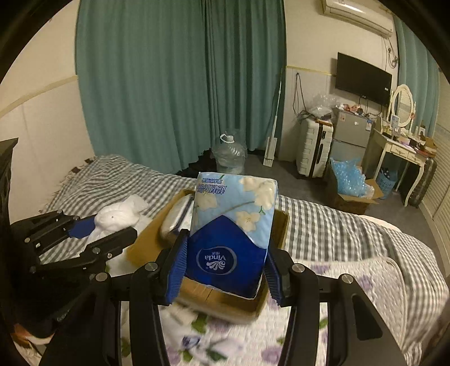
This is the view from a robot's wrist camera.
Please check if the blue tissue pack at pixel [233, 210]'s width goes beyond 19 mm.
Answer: Yep
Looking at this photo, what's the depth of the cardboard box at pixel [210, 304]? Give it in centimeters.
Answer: It's about 17.3 cm away.
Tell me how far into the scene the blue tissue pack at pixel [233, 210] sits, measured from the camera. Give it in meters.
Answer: Approximately 0.097 m.
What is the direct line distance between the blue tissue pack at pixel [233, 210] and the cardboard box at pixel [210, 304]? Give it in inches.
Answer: Roughly 5.9 in in a straight line.
